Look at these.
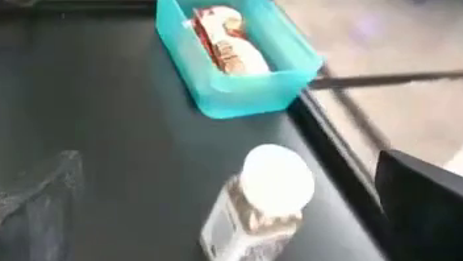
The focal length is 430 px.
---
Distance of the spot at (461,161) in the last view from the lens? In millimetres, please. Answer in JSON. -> {"answer_mm": 1414}
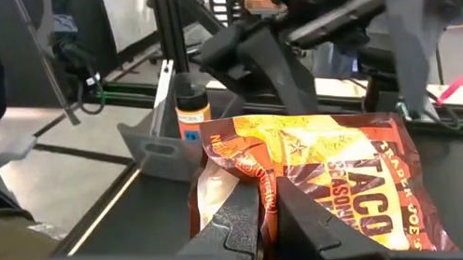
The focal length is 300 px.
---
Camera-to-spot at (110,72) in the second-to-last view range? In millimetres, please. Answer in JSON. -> {"answer_mm": 433}
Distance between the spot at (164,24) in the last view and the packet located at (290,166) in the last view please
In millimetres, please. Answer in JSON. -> {"answer_mm": 472}
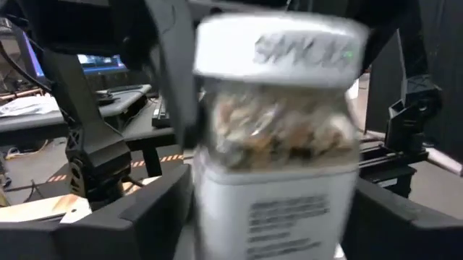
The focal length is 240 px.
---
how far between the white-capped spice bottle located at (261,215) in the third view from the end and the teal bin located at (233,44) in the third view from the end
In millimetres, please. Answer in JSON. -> {"answer_mm": 267}
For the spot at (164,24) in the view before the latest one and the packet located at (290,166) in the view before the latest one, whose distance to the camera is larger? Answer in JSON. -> {"answer": "spot at (164,24) in the view before the latest one"}
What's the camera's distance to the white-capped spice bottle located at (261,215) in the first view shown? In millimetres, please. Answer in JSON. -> {"answer_mm": 261}
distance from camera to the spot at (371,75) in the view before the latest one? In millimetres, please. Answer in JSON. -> {"answer_mm": 471}
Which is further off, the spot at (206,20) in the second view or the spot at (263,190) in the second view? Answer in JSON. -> {"answer": "spot at (206,20) in the second view"}
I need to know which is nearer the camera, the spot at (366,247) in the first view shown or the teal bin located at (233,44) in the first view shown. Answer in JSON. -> {"answer": "spot at (366,247) in the first view shown"}
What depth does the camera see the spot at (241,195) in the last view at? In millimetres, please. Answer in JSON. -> {"answer_mm": 66}
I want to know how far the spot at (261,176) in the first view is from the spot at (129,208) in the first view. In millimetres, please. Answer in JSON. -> {"answer_mm": 128}
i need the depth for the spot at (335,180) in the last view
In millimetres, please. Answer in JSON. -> {"answer_mm": 71}
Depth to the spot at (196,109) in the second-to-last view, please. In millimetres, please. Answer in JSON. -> {"answer_mm": 409}
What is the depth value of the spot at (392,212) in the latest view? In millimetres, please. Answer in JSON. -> {"answer_mm": 62}
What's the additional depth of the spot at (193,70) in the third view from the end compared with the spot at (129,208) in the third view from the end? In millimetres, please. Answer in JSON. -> {"answer_mm": 89}
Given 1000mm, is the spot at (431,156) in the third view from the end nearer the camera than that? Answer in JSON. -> {"answer": false}
